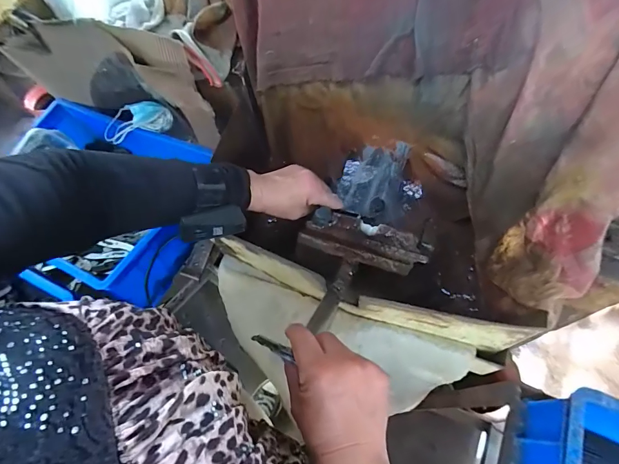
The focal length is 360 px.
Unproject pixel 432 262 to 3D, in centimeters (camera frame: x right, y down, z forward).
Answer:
(21.7, 5.4, 62.9)

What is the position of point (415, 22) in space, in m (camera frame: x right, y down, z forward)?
(0.123, -0.242, 0.412)

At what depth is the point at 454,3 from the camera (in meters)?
0.392

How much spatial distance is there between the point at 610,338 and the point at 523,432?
897 mm

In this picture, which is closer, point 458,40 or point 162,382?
point 162,382

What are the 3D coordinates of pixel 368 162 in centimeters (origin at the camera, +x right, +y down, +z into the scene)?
(9.1, -10.8, 55.2)

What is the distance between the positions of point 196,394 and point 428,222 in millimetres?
527

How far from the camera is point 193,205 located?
40.0 cm

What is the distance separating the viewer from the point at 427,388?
2.001 feet

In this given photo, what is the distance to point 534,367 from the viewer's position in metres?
1.119

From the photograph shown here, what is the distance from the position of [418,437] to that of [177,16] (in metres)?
1.182

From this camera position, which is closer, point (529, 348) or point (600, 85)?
point (600, 85)

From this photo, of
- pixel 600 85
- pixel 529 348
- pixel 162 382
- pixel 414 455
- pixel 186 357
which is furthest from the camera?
pixel 529 348

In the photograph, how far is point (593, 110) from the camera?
1.267 feet

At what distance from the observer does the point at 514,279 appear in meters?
0.441

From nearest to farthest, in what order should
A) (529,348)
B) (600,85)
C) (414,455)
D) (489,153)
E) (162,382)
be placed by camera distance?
(162,382), (600,85), (489,153), (414,455), (529,348)

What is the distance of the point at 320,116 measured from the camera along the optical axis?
1.763 ft

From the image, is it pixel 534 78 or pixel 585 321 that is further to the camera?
pixel 585 321

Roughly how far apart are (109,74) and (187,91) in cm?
17.9

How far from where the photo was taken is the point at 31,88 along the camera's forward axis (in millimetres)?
1596

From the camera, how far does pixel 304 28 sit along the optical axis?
1.467 ft

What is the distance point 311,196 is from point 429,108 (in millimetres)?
187

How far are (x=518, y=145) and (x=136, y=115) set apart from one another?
2.096 ft
